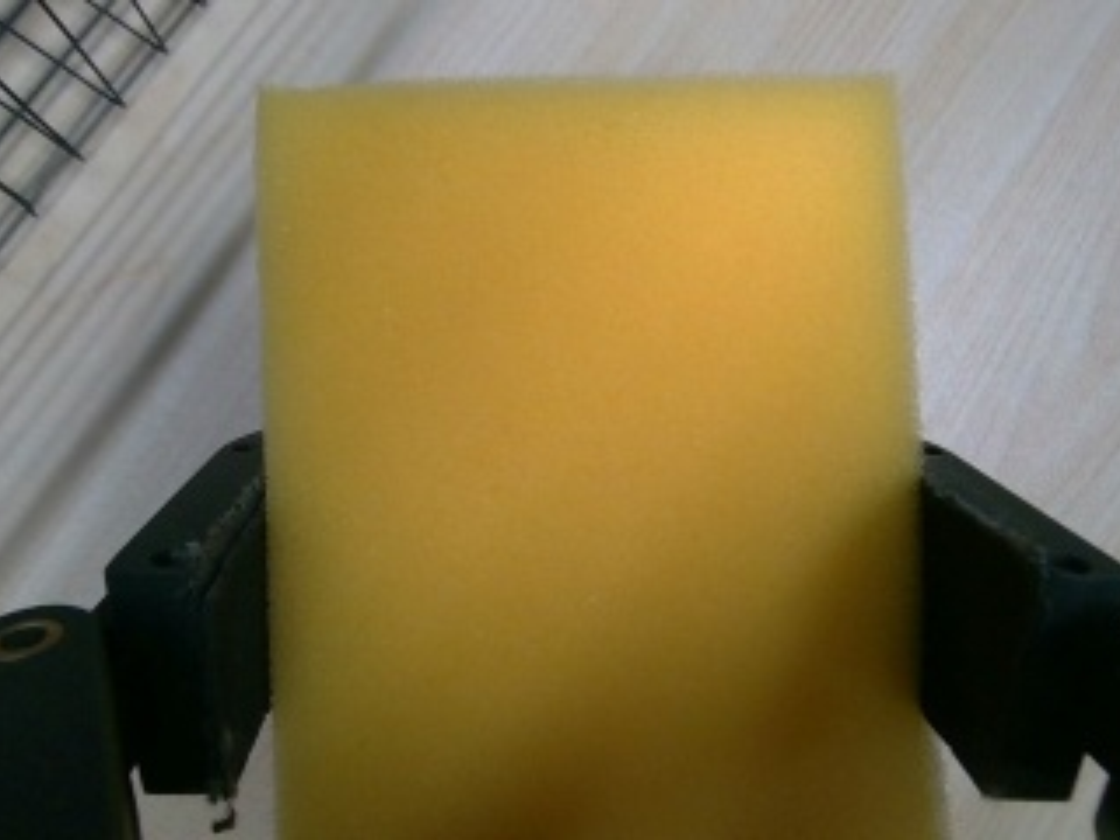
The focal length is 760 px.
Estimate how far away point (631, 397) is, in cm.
7.7
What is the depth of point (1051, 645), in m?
0.067
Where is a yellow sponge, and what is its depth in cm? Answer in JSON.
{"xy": [593, 446], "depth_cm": 7.7}
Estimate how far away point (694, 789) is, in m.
0.078
